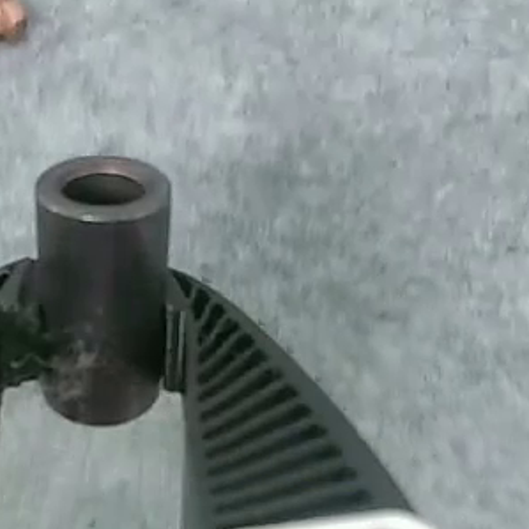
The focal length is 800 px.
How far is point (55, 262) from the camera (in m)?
0.117
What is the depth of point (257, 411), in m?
0.099
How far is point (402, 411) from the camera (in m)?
0.258
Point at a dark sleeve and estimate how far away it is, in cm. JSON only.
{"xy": [99, 236], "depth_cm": 11.3}
